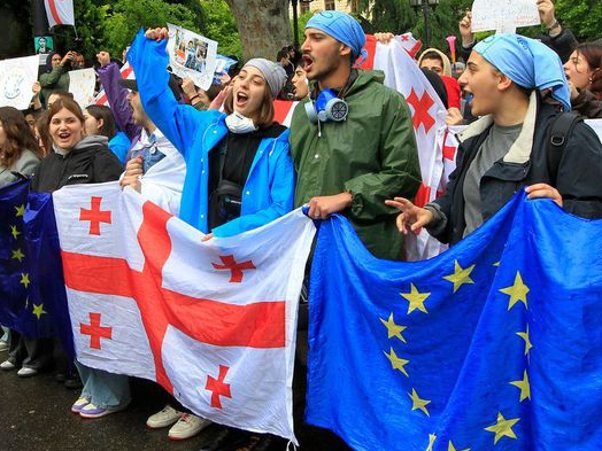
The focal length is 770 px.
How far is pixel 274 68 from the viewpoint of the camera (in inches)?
157

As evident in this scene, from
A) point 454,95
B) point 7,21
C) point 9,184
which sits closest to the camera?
point 9,184

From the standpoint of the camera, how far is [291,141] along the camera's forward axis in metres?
3.76

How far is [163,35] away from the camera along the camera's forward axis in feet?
13.9

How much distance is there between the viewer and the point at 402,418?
10.4ft

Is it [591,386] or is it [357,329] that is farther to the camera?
[357,329]

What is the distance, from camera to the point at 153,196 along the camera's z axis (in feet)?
15.1

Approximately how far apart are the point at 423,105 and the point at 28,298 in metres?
3.01

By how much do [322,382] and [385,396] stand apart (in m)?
0.40

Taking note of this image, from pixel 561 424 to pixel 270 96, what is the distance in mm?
2133

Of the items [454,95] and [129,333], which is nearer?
[129,333]

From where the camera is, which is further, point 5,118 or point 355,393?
point 5,118

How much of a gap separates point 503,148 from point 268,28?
10496 mm

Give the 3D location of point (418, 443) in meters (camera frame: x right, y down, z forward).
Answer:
(0.47, 0.87, 3.08)

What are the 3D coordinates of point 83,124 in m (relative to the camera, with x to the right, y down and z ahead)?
(-1.45, -0.67, 5.07)

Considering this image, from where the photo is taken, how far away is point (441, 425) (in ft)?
9.64

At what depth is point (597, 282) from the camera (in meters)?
2.61

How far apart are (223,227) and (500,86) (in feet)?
4.90

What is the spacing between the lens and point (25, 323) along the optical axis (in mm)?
5277

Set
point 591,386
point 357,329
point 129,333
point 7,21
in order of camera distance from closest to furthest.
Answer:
point 591,386, point 357,329, point 129,333, point 7,21

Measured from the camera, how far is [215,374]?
378cm

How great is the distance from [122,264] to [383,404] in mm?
1887

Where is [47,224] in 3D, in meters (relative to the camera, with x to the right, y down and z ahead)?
(-1.62, -0.01, 4.89)
